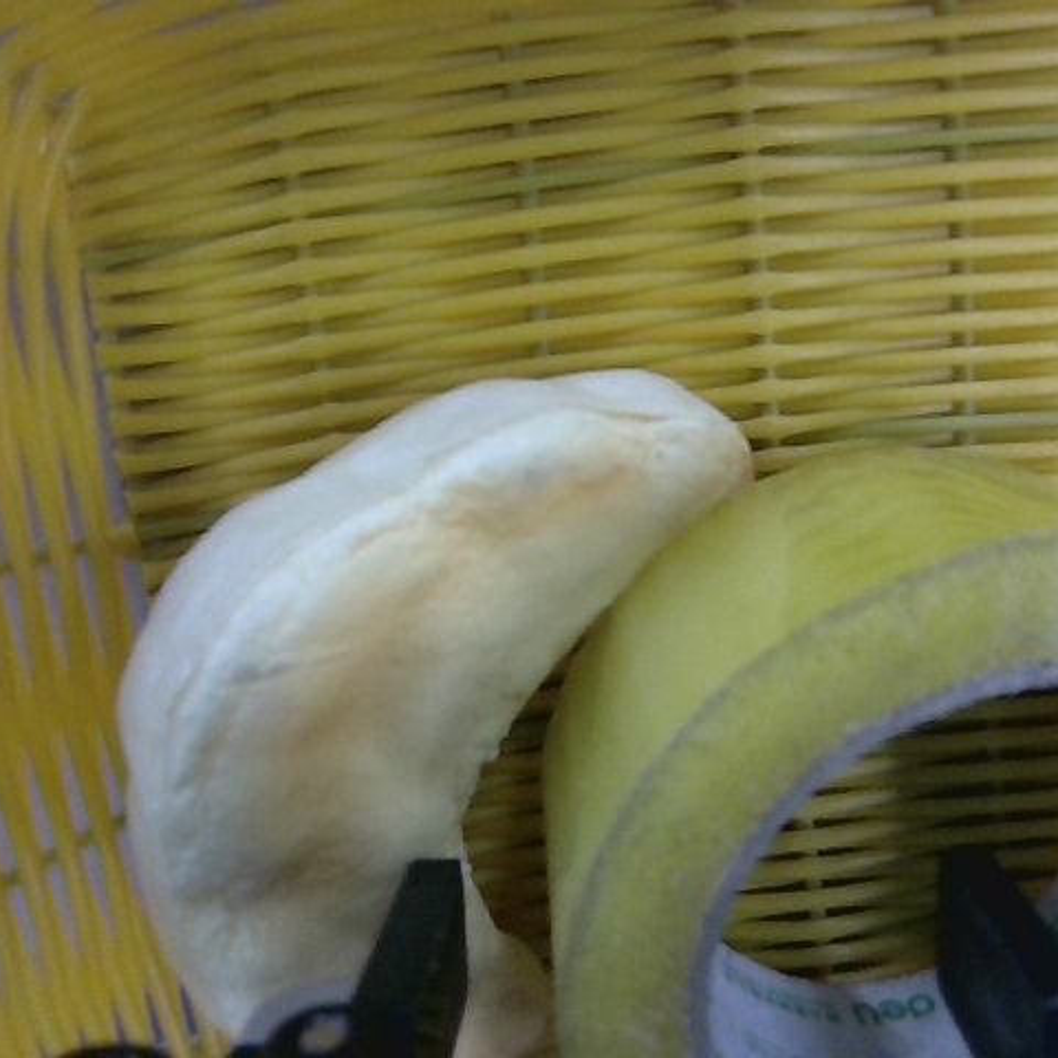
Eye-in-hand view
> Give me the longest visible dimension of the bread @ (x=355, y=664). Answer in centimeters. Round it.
around 9 centimeters
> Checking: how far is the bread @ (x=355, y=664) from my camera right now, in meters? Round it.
around 0.13 meters
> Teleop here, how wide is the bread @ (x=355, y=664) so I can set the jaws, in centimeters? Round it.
around 5 centimeters
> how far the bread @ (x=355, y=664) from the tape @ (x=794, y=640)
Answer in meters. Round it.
around 0.06 meters
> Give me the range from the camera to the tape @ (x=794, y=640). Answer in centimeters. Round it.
around 11 centimeters
